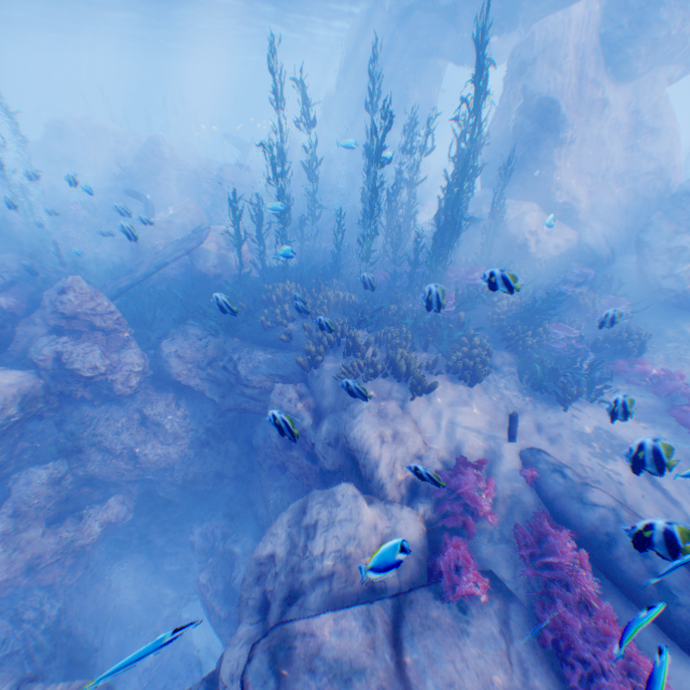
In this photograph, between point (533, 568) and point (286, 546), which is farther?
point (286, 546)

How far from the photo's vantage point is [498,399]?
9758 mm

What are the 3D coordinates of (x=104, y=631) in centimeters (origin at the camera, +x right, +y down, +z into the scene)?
(-784, 931, 1122)

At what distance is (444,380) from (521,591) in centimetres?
521

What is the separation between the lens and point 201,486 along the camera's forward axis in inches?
476

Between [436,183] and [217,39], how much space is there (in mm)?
28445

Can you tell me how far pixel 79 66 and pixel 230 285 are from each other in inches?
3743

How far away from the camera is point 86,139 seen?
28.1 m

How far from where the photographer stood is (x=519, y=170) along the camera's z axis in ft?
52.2

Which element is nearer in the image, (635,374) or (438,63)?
(635,374)

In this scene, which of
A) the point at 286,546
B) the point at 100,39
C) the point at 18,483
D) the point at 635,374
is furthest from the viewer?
the point at 100,39

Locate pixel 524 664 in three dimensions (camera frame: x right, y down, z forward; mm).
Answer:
(2508, 4466, 4820)

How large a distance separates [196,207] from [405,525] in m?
19.7

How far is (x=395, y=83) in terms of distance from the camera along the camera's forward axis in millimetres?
26781

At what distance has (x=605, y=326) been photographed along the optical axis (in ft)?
24.5

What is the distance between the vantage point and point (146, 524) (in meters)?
12.3

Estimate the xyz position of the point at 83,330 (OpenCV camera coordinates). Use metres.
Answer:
(-7.79, -0.43, 10.27)

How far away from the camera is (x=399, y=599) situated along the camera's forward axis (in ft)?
17.2

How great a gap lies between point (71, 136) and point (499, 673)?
39.4 m

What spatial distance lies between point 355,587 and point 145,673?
39.2 ft

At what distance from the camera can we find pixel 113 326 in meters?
10.7

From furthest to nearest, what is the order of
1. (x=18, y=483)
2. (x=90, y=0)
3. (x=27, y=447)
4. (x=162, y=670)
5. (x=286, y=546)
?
(x=90, y=0) → (x=162, y=670) → (x=27, y=447) → (x=18, y=483) → (x=286, y=546)

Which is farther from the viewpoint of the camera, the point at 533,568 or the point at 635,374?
the point at 635,374
